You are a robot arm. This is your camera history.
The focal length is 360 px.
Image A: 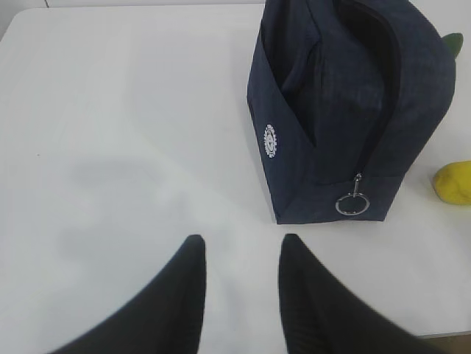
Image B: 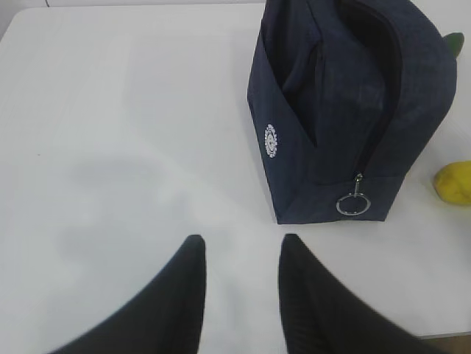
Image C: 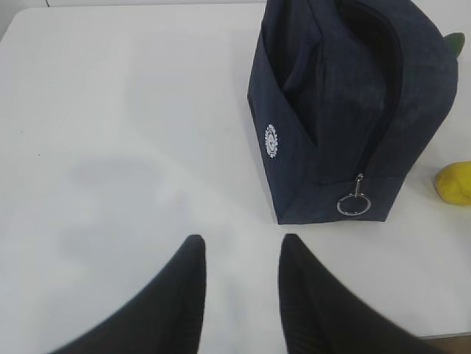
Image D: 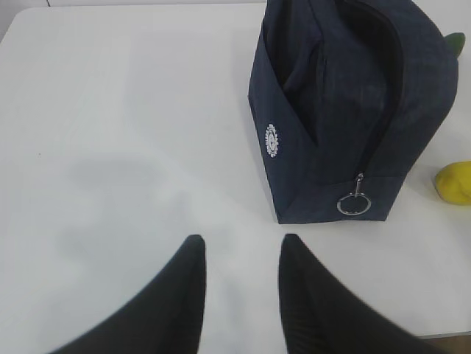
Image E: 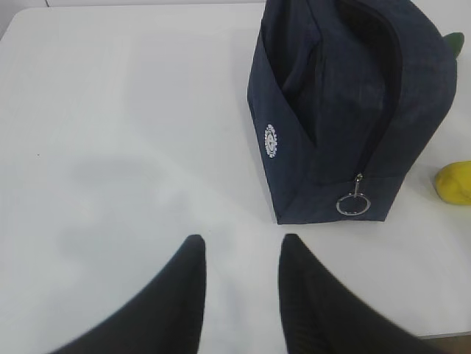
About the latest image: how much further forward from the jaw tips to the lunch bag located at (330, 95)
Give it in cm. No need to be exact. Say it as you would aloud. sixteen centimetres
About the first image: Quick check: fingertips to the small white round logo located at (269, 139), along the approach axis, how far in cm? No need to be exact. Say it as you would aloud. twenty-five centimetres
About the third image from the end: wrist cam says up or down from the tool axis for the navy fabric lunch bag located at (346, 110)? up
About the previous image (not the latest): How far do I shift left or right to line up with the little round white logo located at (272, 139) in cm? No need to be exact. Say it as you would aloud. three centimetres right
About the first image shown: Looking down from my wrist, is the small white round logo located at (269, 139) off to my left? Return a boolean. false
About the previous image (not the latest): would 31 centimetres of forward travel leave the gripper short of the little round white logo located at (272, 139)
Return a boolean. false
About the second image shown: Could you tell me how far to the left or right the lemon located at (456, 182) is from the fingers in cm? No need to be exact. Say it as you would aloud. twenty-three centimetres right
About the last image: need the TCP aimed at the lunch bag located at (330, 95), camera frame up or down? up
